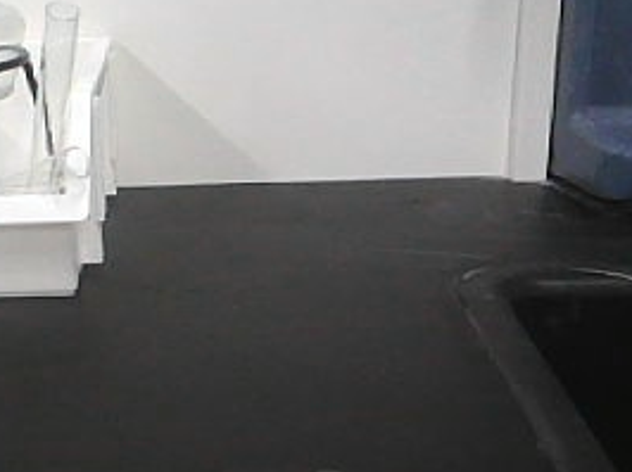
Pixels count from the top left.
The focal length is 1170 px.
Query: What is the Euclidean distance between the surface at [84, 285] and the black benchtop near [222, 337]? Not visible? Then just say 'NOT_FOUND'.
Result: 11.4 cm
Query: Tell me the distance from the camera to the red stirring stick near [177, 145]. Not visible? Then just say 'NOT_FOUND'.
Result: NOT_FOUND
